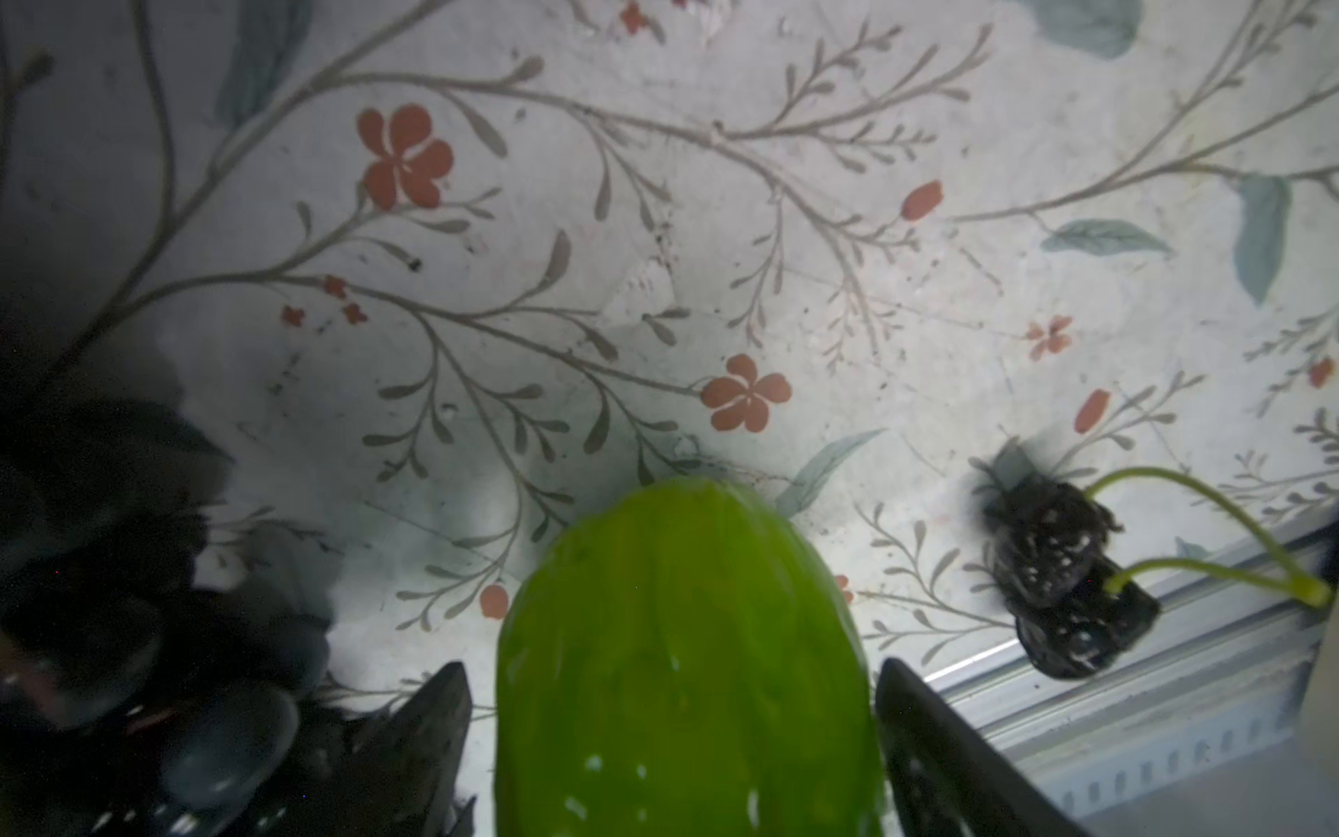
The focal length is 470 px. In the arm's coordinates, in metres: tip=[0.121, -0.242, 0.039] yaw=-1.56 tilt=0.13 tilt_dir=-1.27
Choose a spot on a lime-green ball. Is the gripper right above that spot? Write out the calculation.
Lime-green ball: pixel (682, 651)
Going straight down, the gripper lands at: (650, 579)
Offset right in the picture ~ 0.000 m
Offset up in the picture ~ 0.031 m (measured parallel to the ground, though from here the point appears below the landing spot)
Picture right, in the arm's axes = (cos(yaw), sin(yaw)) = (cos(-1.56), sin(-1.56)) = (0.011, -1.000)
Picture up, in the arm's axes = (-sin(yaw), cos(yaw)) = (1.000, 0.011)
Move = offset right * picture right + offset up * picture up = 0.000 * (0.011, -1.000) + 0.031 * (1.000, 0.011) = (0.031, 0.000) m
Goal = tip + move = (0.121, -0.242) + (0.031, 0.000) = (0.152, -0.242) m
Length of the move = sqrt(0.031**2 + 0.000**2) = 0.031 m
Lined up (within 0.02 m)? 0.031 >= 0.02, so no
